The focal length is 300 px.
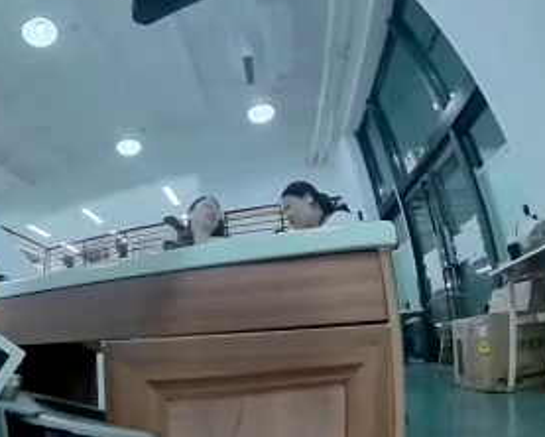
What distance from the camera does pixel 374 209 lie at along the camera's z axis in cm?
588.2

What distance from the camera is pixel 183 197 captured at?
7141 millimetres

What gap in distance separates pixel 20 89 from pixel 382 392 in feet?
21.91

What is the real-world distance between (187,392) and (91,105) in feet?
21.52

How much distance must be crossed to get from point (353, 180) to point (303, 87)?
77.58 inches

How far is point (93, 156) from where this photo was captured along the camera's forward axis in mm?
6334

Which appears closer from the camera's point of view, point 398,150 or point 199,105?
point 398,150

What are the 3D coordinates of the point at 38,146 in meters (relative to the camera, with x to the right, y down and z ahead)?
(-4.977, -2.020, 5.512)

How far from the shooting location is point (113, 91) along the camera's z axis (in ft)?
17.23

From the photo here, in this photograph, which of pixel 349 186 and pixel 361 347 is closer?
pixel 361 347

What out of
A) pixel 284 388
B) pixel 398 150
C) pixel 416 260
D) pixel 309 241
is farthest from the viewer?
pixel 398 150

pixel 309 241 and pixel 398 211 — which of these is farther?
pixel 398 211

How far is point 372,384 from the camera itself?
26.6cm

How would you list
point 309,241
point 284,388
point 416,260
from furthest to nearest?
1. point 416,260
2. point 309,241
3. point 284,388

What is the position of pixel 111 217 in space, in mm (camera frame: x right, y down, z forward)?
(-4000, -216, 6927)

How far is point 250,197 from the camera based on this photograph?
281.33 inches

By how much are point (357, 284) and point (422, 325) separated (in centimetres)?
467.8

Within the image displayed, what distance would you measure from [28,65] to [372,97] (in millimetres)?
5902

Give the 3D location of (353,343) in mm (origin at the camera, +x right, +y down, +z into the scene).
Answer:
(84, 114, 281)

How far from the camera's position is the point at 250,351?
0.27 m

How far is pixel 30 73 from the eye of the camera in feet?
13.72

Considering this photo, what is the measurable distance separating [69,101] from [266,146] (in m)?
4.37

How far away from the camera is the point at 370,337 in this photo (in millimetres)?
283
